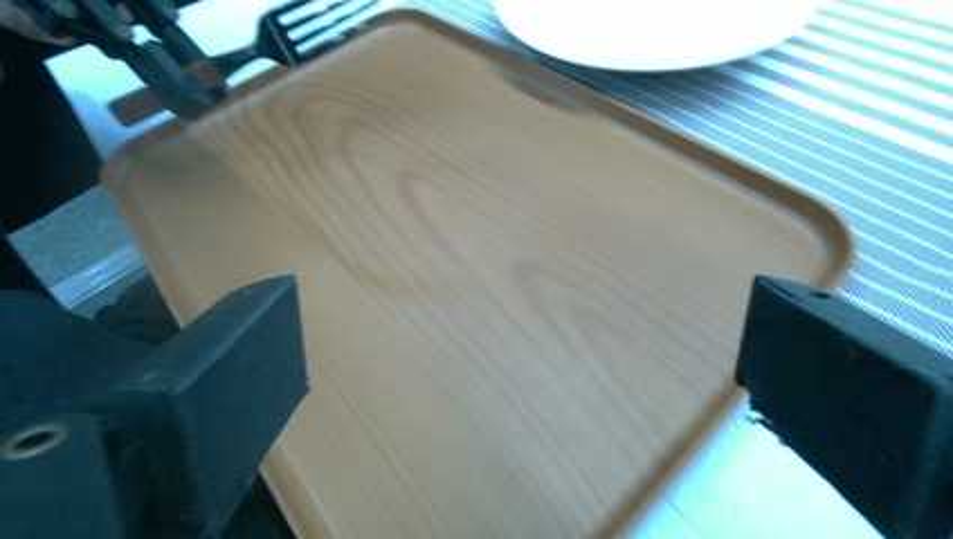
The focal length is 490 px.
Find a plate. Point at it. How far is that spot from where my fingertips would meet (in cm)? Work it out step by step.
Where the fingertips would meet: pixel (514, 297), depth ≈ 11.2 cm
Plate: pixel (610, 34), depth ≈ 34.8 cm
Forward = object depth − fingertip depth = 34.8 − 11.2 = 23.6 cm
Right of the fingertips ≈ 8.7 cm
Down from the fingertips ≈ -17.4 cm
Total distance = √(forward² + right² + down²) = √(23.6² + 8.7² + (-17.4)²) = 30.6 cm
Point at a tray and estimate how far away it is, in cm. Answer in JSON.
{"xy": [524, 243], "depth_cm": 25.1}
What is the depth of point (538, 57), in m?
0.357
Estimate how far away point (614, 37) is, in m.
0.346
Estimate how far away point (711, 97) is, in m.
0.304
